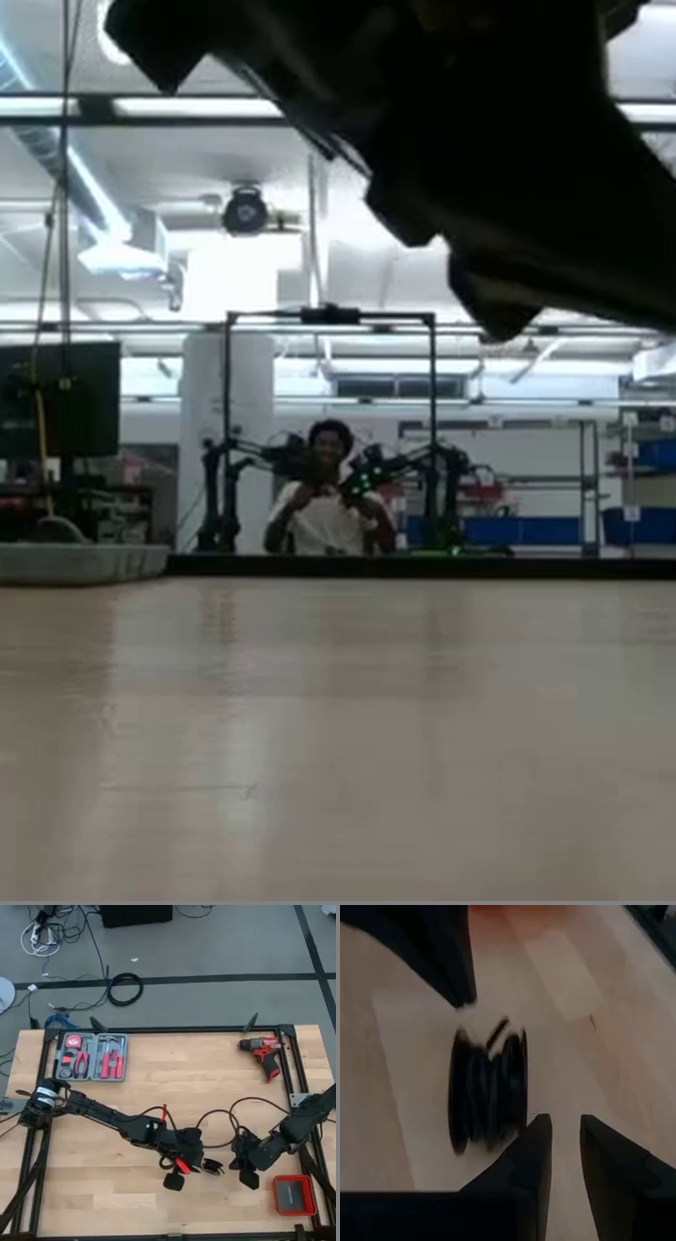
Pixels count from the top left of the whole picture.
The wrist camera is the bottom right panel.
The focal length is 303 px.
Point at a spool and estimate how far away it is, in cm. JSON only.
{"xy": [485, 1092], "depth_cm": 13.7}
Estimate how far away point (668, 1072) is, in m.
0.217
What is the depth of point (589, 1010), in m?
0.237
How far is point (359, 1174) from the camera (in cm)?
17.0
